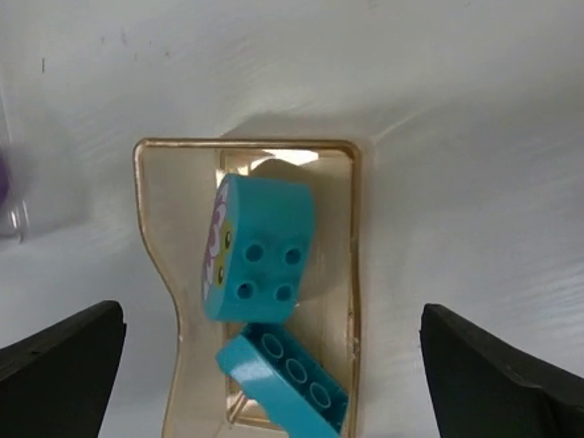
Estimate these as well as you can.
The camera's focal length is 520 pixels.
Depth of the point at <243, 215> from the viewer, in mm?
198 millimeters
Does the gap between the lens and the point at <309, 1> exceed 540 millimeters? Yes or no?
No
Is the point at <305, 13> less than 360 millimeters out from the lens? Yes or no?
Yes
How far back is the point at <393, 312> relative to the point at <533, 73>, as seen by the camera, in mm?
34 millimeters
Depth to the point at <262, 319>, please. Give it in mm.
216 millimeters
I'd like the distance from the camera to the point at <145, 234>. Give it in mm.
195 millimeters
